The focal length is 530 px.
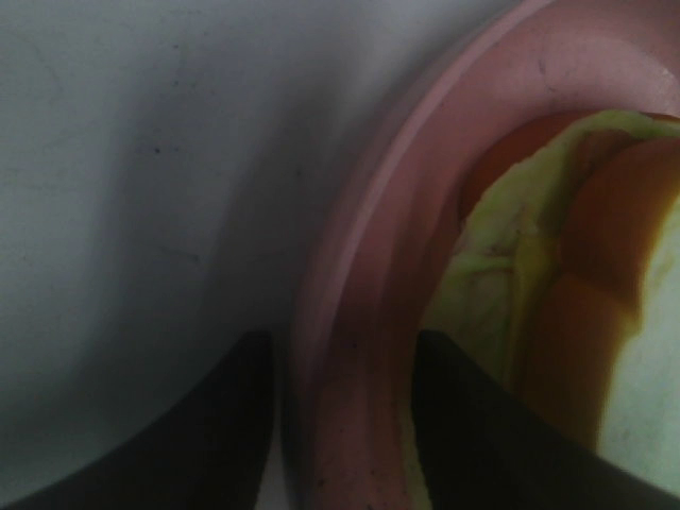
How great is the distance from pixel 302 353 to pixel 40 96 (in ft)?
0.220

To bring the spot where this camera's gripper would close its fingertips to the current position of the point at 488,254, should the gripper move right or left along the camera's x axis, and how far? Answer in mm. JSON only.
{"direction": "right", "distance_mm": 35}

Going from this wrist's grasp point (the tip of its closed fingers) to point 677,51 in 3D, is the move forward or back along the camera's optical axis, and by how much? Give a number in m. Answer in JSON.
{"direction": "forward", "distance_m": 0.032}

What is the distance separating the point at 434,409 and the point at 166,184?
7.0cm

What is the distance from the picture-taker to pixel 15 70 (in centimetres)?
9.5

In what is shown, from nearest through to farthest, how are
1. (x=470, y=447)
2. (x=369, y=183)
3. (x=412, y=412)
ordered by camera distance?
(x=470, y=447)
(x=369, y=183)
(x=412, y=412)

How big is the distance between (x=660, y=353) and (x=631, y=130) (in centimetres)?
5.2

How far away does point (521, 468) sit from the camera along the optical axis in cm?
6.8

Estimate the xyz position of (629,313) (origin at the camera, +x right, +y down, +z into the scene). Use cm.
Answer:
(6.1, 1.7, 11.2)

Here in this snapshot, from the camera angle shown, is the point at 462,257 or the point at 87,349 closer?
the point at 87,349

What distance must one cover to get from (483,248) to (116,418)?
9.0cm

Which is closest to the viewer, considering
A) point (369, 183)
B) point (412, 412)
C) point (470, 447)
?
point (470, 447)

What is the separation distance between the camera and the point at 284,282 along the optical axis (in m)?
0.126

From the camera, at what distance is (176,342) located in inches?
4.54

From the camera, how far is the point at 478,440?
76mm

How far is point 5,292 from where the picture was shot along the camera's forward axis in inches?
3.89

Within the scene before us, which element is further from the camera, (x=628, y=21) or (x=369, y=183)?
(x=628, y=21)

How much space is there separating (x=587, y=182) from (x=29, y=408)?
127 mm

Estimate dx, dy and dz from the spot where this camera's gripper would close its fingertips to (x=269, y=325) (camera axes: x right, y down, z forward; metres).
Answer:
(-0.017, -0.010, 0.005)

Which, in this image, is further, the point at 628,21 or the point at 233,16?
the point at 628,21

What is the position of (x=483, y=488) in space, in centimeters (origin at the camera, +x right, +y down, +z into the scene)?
(2.0, 3.5, 7.3)

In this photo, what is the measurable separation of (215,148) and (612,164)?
0.293ft

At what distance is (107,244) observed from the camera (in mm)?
106

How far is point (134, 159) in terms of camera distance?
107 millimetres

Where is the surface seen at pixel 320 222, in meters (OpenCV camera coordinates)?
(-0.005, -0.003, 0.129)

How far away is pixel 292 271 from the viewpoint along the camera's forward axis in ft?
0.416

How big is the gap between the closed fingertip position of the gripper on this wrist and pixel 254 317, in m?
0.024
